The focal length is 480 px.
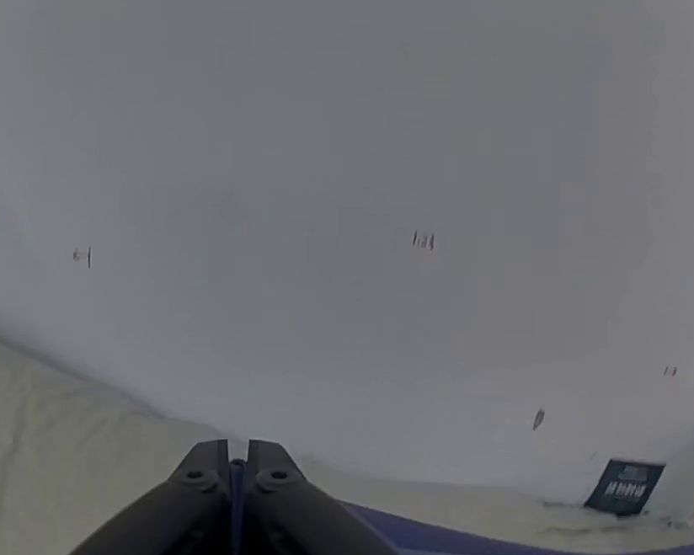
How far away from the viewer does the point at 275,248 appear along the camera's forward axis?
2.760ft

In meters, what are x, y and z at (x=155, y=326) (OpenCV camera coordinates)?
(-0.374, 0.102, 0.888)

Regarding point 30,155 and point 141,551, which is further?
point 30,155

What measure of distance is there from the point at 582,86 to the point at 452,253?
1.251ft

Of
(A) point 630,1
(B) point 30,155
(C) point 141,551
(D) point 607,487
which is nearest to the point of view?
(C) point 141,551

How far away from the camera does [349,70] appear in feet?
2.506

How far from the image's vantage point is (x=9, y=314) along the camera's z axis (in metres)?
0.907

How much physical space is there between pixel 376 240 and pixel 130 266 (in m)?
0.476

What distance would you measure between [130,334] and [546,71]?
3.064 ft

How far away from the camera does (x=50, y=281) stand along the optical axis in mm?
880

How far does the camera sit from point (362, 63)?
2.494 feet

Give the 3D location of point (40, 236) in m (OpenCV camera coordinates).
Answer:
(-0.639, -0.080, 0.858)

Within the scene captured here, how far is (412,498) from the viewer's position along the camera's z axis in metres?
0.858

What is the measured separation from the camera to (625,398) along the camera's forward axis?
0.884 m

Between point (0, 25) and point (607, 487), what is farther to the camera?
point (607, 487)

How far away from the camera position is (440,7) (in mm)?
731

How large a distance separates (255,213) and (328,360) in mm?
304

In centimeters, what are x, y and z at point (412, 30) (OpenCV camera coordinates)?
(12.7, -41.2, 74.3)

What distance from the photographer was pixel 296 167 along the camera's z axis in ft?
2.648

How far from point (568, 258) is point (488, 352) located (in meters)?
0.221

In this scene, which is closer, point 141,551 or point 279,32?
point 141,551

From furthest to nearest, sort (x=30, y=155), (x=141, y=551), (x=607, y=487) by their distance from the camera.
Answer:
(x=607, y=487), (x=30, y=155), (x=141, y=551)

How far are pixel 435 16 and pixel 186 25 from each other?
447 mm
